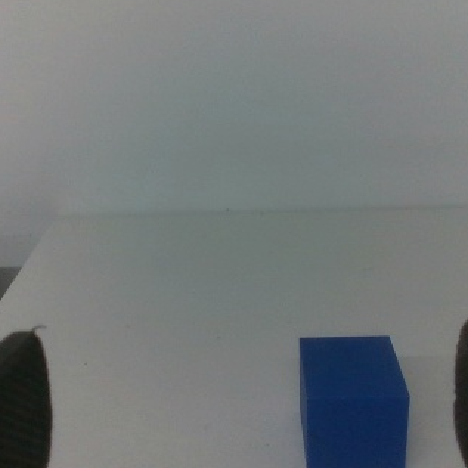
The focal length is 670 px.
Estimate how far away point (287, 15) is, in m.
0.570
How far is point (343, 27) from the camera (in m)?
0.572
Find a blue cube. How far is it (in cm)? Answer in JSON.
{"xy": [352, 397], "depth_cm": 31.6}
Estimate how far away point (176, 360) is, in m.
0.439
